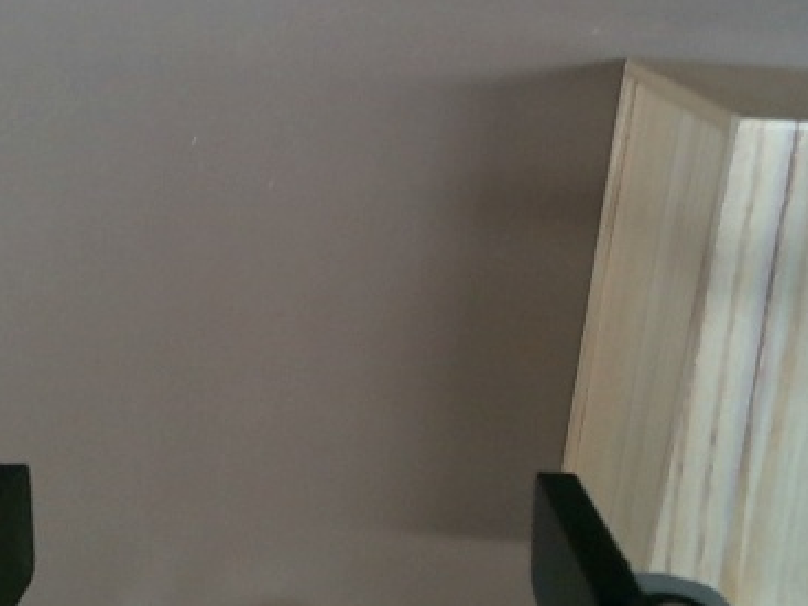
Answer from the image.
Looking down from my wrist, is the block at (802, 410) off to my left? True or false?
false
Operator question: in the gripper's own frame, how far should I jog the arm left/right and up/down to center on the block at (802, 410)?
right 0.252 metres and down 0.072 metres
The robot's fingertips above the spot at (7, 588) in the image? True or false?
true
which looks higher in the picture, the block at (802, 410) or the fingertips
the block at (802, 410)
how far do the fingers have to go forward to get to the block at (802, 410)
~0.272 metres
